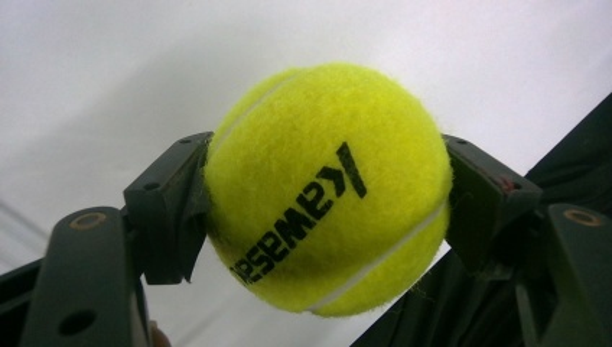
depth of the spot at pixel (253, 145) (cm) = 6.5
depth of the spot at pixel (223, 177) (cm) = 7.2
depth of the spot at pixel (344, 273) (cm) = 6.8
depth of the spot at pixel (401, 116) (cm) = 6.6
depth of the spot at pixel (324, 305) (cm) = 7.2
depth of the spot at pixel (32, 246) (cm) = 12.8
